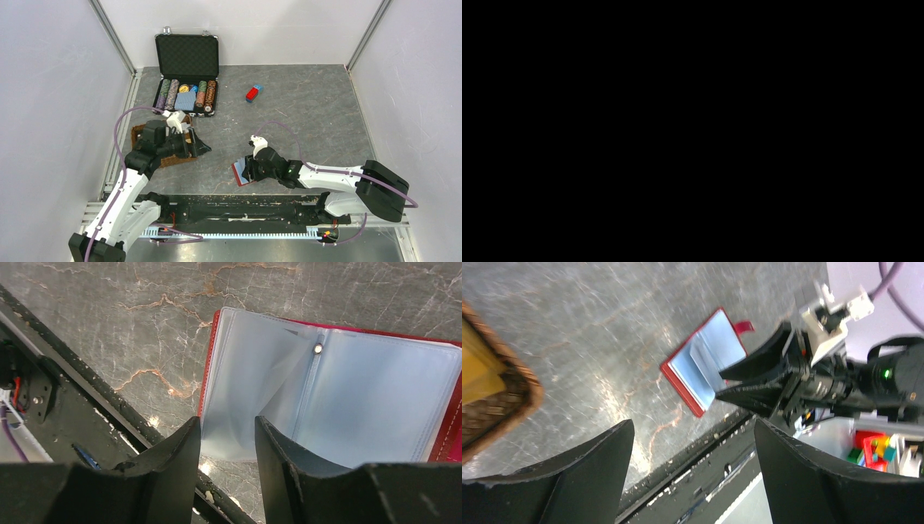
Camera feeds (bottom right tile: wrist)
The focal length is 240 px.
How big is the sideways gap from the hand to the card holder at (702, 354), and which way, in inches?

right: 0.5 in

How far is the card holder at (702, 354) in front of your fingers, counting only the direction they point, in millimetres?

196 mm

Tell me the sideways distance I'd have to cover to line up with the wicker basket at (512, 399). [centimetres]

left: 17.2 cm

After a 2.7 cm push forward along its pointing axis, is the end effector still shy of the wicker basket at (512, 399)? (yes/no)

yes

